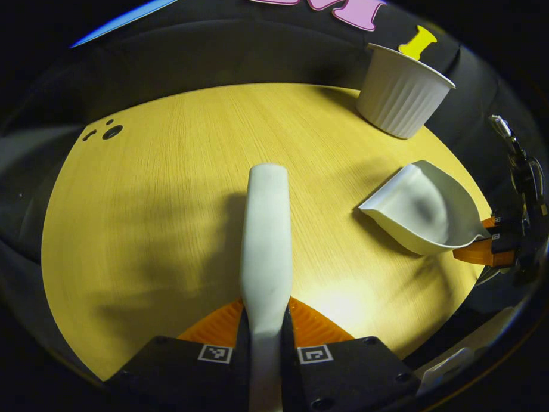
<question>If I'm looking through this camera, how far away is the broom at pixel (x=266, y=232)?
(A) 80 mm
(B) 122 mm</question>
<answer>(B) 122 mm</answer>
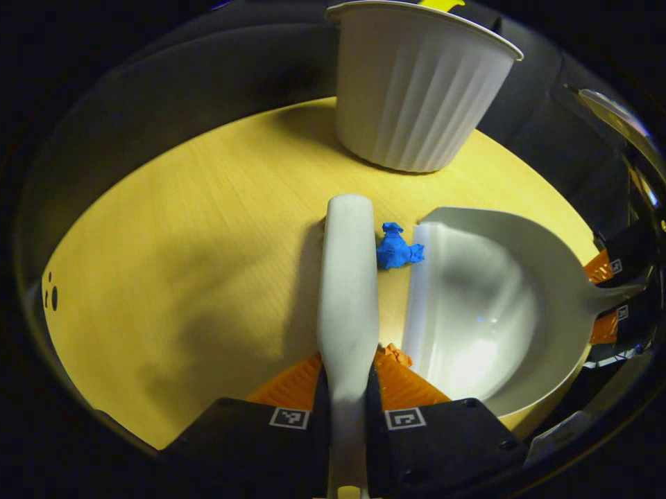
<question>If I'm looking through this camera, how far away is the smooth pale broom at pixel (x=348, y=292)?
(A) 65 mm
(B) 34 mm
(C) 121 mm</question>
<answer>(C) 121 mm</answer>
